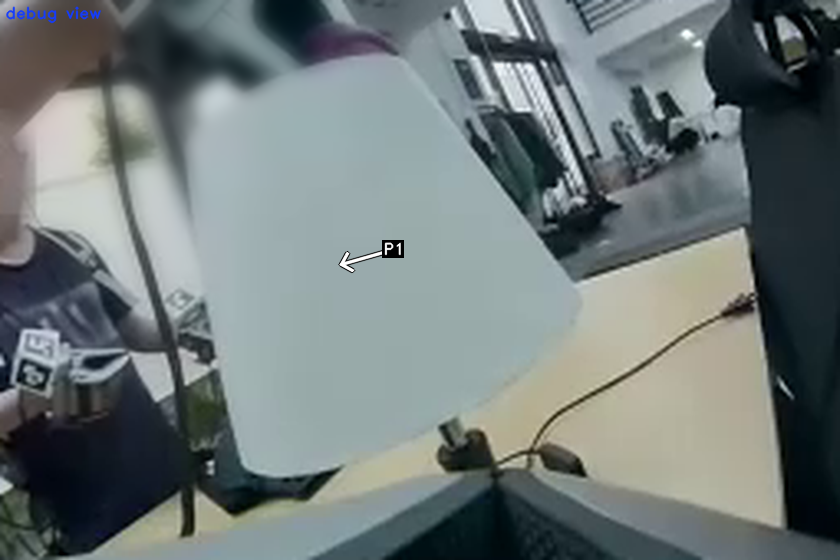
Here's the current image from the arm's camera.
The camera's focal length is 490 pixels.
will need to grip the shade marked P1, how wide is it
5.9 inches
